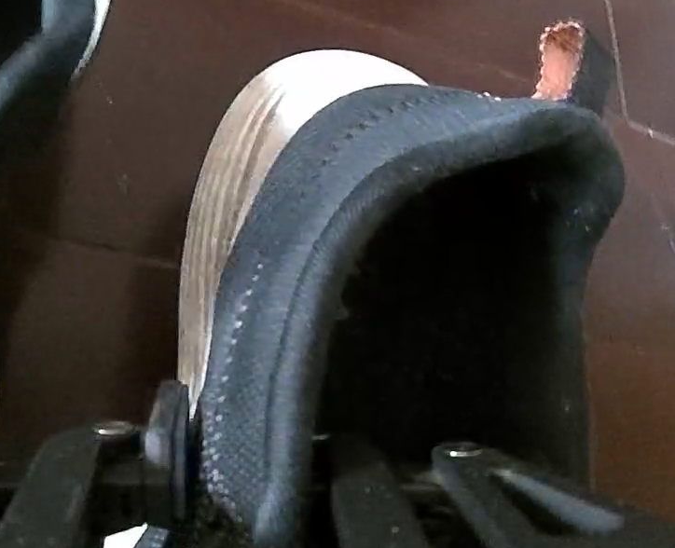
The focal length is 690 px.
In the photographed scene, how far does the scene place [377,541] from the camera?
7.2 centimetres

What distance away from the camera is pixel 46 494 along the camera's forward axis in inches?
2.94

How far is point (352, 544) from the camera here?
72 mm

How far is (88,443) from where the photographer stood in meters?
0.09
